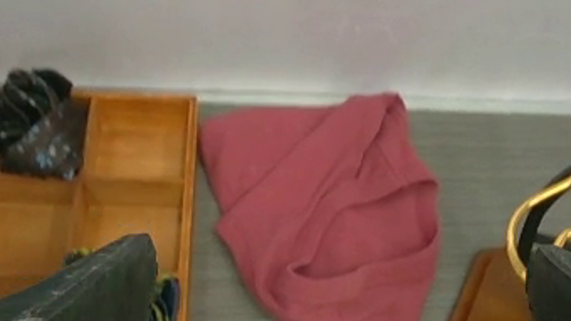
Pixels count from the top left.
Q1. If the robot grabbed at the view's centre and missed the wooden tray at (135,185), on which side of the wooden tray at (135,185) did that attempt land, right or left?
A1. right

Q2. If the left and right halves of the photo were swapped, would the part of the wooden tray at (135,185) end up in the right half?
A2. yes

